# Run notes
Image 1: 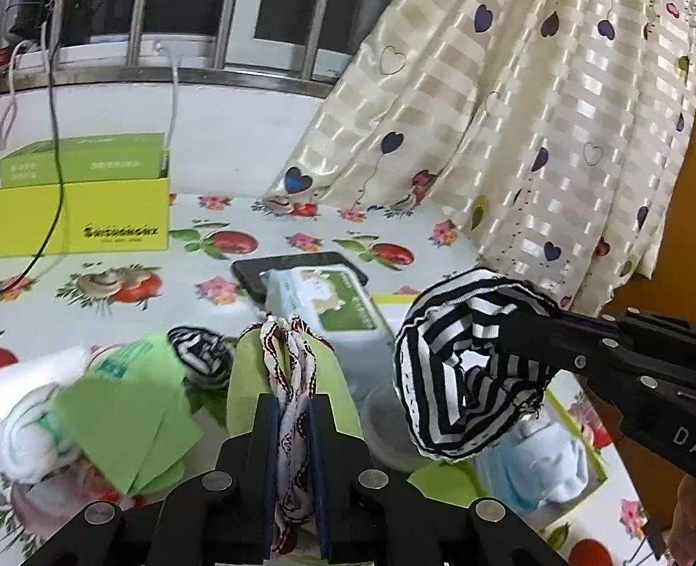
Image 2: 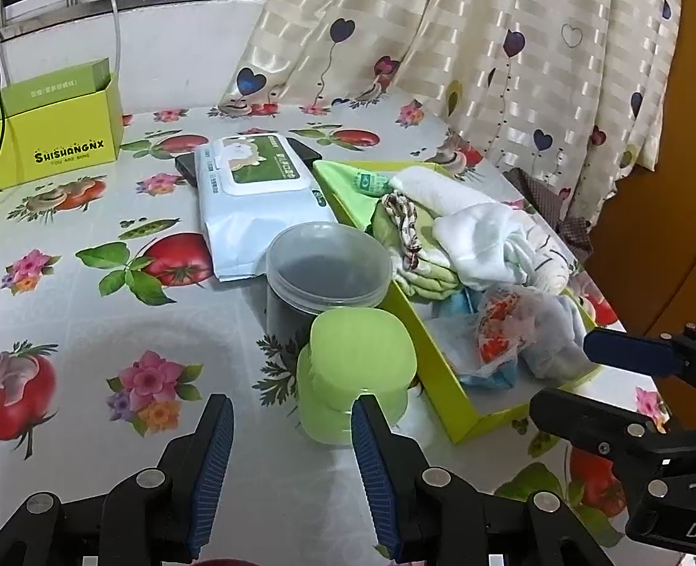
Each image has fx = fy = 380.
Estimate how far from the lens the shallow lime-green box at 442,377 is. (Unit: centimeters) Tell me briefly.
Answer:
Somewhere near 20.4 centimetres.
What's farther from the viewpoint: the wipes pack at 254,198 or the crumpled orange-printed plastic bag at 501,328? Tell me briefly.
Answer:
The wipes pack is the farther one.
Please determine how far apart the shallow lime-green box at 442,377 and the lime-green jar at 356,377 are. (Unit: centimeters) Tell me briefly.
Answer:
Estimated: 7.2 centimetres.
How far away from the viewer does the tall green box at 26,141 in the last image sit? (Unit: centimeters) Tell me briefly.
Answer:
The tall green box at 26,141 in the last image sits about 30.9 centimetres away.
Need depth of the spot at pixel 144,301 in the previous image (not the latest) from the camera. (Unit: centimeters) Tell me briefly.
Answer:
It's about 34.6 centimetres away.
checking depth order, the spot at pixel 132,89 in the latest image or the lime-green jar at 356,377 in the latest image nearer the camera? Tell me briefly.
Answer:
Closer: the lime-green jar at 356,377 in the latest image
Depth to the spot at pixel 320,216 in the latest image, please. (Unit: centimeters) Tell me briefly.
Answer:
25.1 centimetres, roughly.
